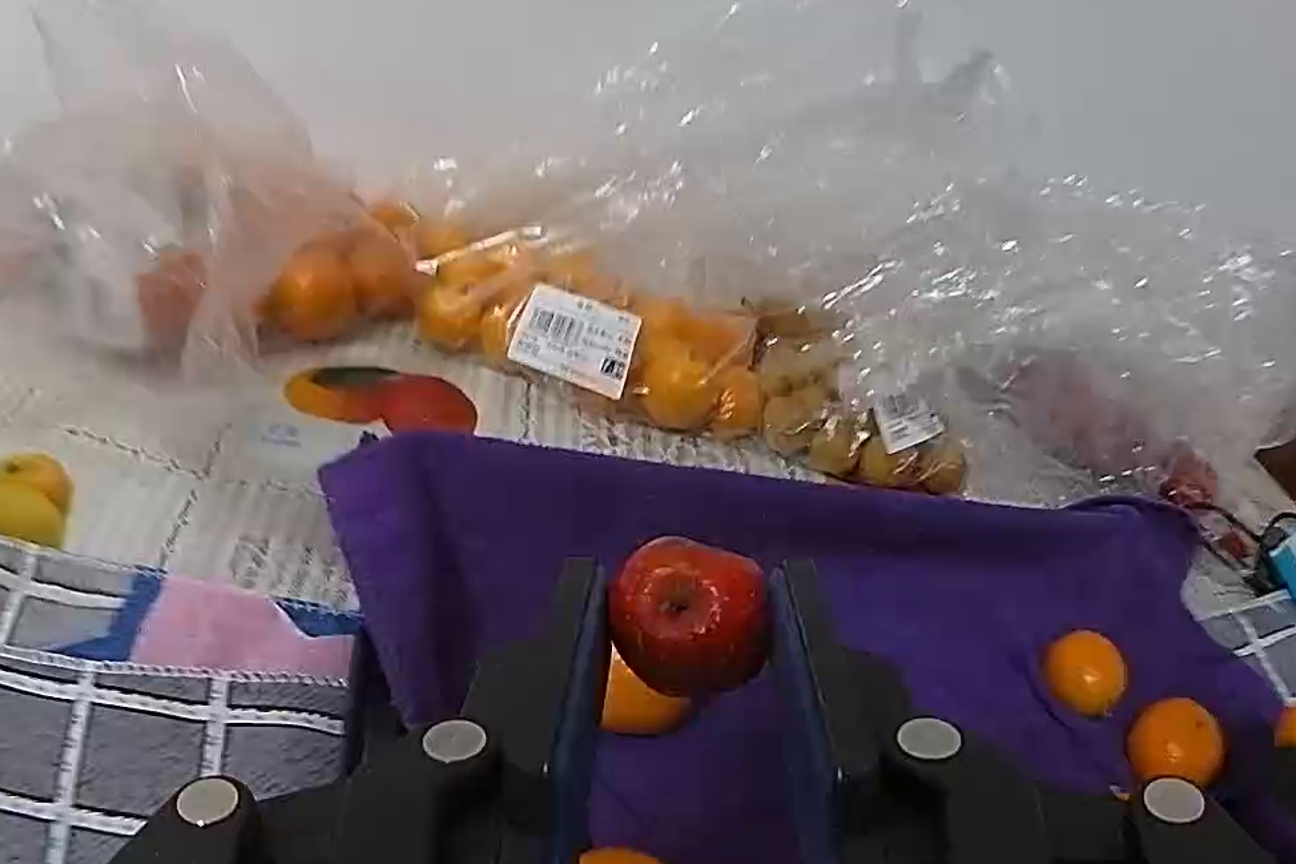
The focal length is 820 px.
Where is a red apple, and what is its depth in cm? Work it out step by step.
Pixel: (688, 607)
Endpoints: (689, 541), (689, 696)
Size in pixels = 696 - 541 = 155 px
Real size ≈ 2.2 cm
Distance = focal length × real size / size in pixels = 820 × 2.2 / 155 = 11.6 cm
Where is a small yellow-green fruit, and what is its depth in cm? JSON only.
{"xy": [31, 470], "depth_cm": 22.3}
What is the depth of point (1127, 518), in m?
0.35
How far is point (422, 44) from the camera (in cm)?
37.2
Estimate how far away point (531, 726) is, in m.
0.08
